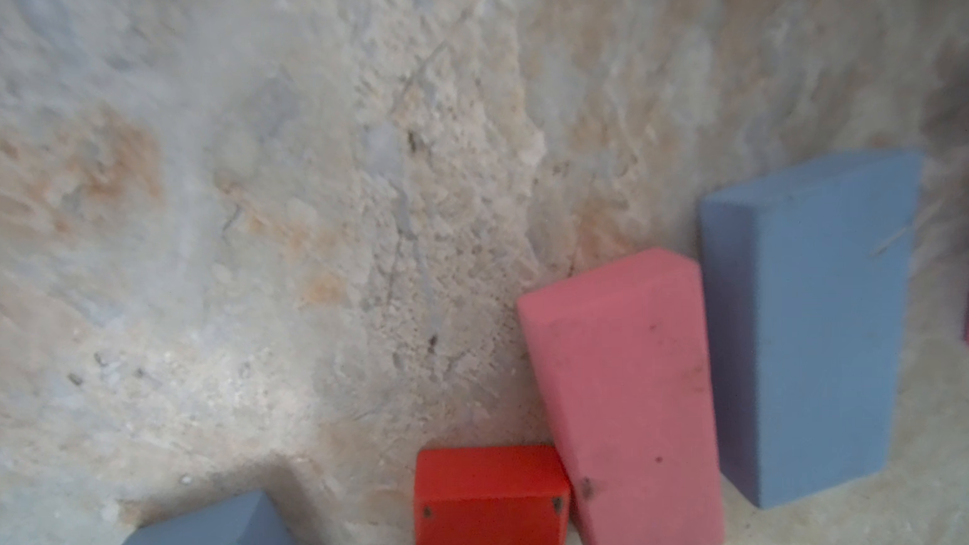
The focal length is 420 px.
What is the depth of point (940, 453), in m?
0.110
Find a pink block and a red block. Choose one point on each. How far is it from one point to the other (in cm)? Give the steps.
Pink block: at (649, 519), depth: about 8.5 cm
Red block: at (491, 495), depth: about 7.6 cm
Gap across the image: about 3.3 cm
Depth gap = 8.5 - 7.6 = 0.9 cm
Straight-line distance = sqrt(gap across the image^2 + depth gap^2) = sqrt(3.3^2 + 0.9^2) = 3.4 cm
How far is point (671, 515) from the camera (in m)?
0.085
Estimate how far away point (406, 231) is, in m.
0.073
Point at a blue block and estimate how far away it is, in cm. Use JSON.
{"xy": [808, 235], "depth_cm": 6.8}
